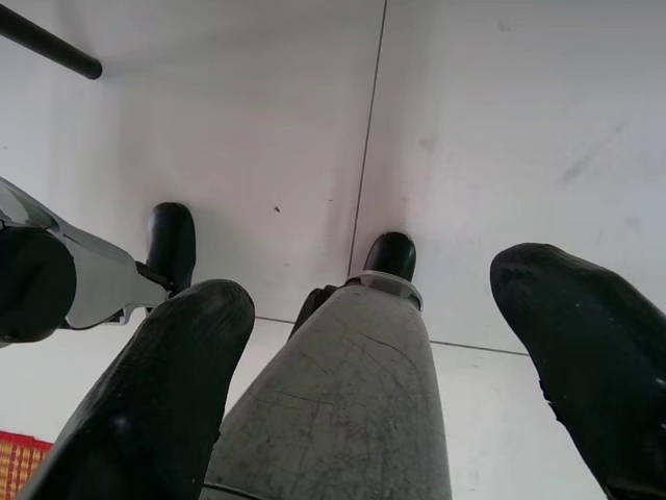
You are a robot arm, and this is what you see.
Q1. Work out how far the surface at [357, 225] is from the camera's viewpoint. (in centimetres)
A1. Estimated at 61.9 centimetres.

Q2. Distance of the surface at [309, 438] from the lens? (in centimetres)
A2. Depth: 10.9 centimetres.

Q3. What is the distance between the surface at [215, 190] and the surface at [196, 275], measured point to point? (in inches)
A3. 5.2 inches or so.

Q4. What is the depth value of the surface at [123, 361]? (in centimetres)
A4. Looks like 6.7 centimetres.

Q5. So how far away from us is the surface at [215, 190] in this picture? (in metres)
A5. Roughly 0.631 metres from the viewpoint.

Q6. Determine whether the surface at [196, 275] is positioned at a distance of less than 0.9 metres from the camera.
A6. Yep.

